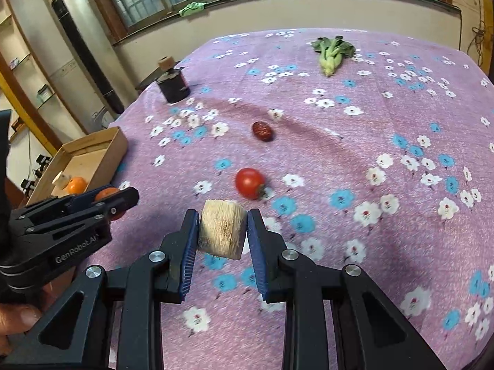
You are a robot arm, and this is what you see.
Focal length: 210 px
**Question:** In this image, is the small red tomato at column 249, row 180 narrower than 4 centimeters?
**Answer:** yes

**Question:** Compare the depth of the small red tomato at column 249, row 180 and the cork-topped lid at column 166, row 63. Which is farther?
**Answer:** the cork-topped lid

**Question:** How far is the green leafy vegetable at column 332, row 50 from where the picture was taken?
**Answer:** 33.6 centimeters

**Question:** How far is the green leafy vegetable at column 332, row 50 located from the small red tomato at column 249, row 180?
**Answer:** 33.1 centimeters

